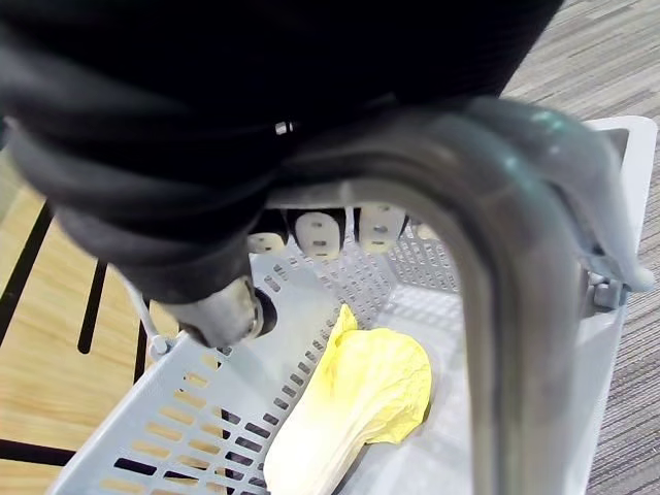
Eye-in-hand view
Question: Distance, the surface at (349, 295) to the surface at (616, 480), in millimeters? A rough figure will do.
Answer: 366

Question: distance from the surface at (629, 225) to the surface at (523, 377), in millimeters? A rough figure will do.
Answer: 60

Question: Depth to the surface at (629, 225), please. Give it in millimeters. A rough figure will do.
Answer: 89

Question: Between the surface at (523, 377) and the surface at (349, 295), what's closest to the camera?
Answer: surface at (523, 377)

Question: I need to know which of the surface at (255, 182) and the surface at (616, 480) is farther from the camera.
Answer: surface at (616, 480)

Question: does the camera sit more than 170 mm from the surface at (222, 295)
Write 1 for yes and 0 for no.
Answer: 0

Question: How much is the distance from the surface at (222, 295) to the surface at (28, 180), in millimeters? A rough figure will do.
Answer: 44

